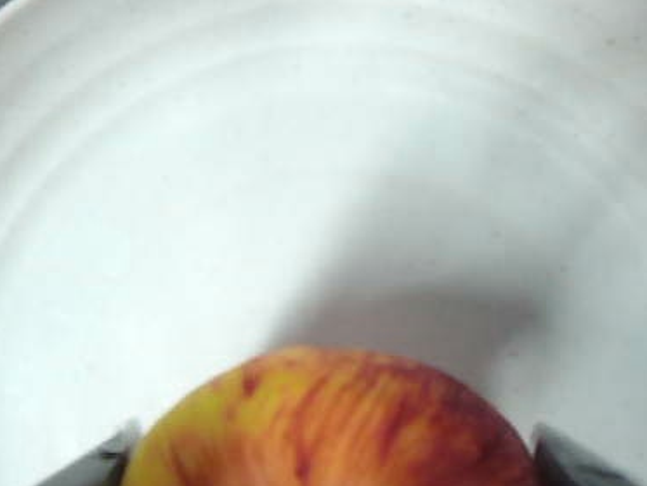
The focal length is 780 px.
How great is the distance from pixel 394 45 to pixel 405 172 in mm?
24

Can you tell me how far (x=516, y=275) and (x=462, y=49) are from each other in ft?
0.14

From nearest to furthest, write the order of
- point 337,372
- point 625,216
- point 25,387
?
point 337,372 < point 625,216 < point 25,387

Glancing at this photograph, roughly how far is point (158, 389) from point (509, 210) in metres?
0.08

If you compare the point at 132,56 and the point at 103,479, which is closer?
the point at 103,479

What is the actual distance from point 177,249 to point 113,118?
0.03 meters

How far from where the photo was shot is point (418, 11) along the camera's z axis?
0.450 feet

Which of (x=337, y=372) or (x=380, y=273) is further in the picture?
(x=380, y=273)

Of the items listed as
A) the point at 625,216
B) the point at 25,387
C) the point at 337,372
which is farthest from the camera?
the point at 25,387

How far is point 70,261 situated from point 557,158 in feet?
0.32

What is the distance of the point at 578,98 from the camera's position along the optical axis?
135 millimetres

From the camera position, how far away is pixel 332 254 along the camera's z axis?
0.515 ft

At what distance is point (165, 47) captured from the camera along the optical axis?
0.15 m

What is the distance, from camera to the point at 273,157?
0.15m

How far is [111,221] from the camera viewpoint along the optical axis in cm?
15.9

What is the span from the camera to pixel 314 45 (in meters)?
0.14

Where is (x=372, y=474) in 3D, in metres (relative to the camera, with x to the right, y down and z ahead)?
(0.006, 0.027, 0.090)

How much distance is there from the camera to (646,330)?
14.2cm

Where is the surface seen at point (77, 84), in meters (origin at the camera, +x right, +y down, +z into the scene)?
(-0.045, -0.029, 0.148)

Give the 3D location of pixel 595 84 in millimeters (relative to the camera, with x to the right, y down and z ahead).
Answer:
(46, -27, 133)

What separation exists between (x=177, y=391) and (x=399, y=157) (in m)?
0.07

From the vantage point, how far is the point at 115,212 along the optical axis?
0.16 m
